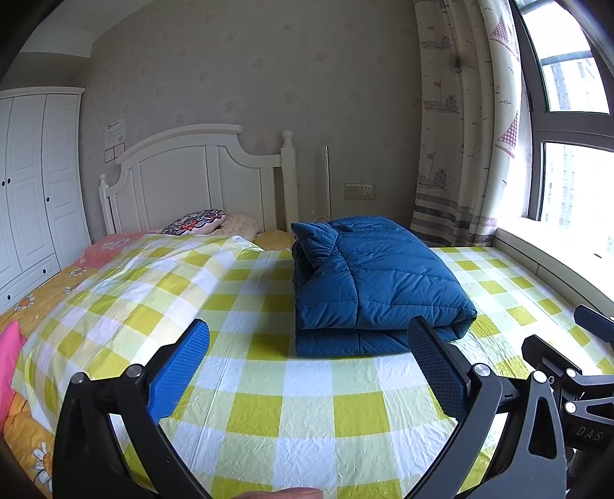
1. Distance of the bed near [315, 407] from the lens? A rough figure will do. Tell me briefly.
22 cm, roughly.
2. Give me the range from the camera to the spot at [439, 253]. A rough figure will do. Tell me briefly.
Around 56 cm.
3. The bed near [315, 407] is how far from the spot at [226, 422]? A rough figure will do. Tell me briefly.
roughly 10 cm
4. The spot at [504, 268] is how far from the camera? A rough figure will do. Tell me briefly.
I'd say 45 cm.
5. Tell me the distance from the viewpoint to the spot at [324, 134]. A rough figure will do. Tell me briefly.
112 cm.
